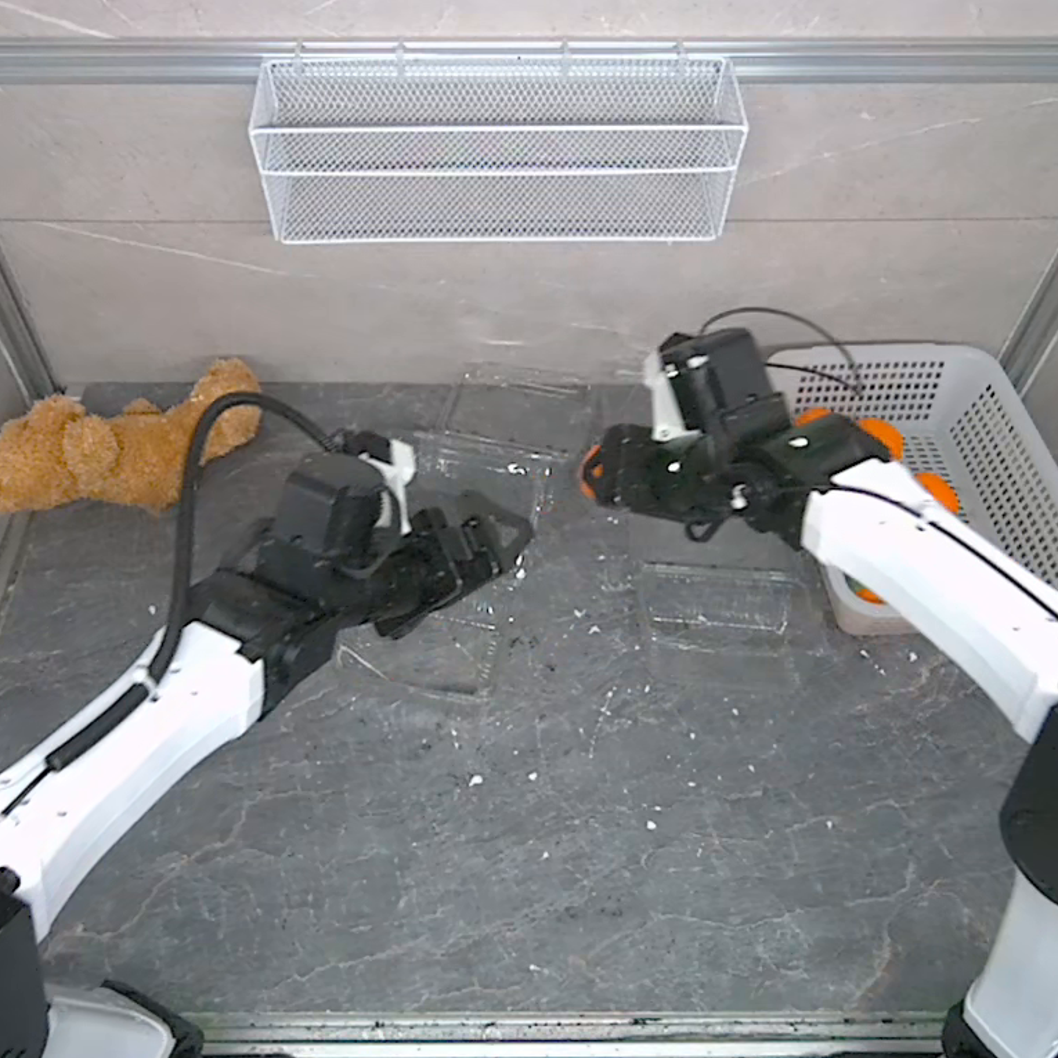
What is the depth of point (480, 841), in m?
0.883
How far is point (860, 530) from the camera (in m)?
0.581
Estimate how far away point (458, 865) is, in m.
0.872
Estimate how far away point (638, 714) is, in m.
0.960
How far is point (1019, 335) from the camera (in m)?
1.195
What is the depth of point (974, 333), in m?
1.221
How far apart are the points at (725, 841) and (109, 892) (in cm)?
53.1
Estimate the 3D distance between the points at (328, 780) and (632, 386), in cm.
60.0
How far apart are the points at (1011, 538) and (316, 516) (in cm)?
78.9
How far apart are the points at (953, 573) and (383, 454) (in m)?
0.409
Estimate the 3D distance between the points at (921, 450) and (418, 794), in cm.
69.7
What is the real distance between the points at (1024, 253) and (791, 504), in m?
0.703
